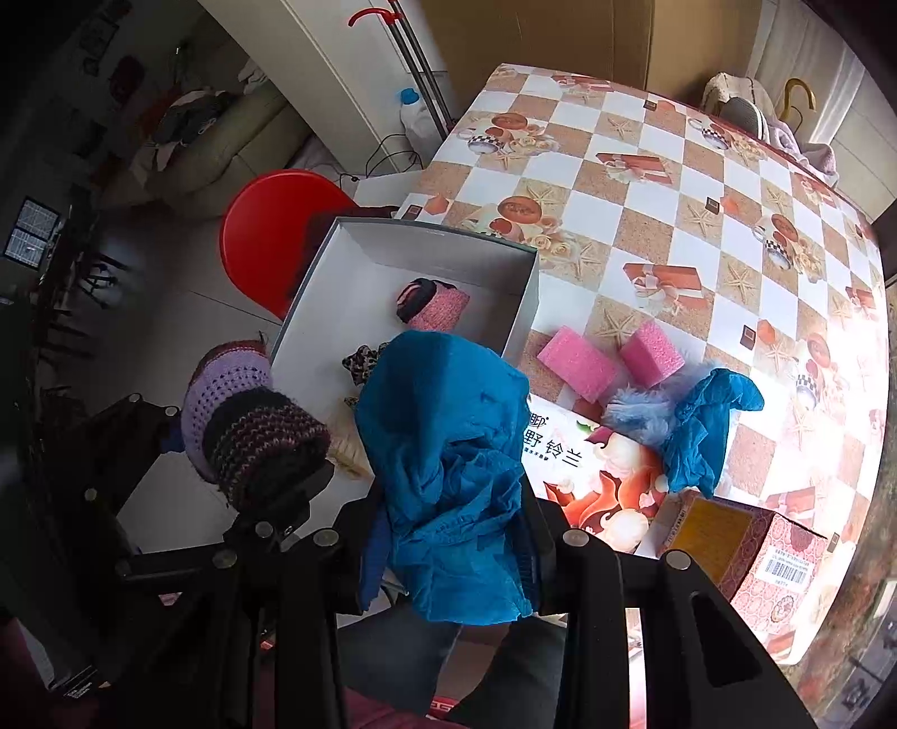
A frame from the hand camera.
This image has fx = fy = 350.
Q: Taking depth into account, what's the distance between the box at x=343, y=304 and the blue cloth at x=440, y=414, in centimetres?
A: 32.4
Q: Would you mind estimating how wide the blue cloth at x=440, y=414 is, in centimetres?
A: 4.1
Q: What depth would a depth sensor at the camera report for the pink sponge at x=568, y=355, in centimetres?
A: 30.7
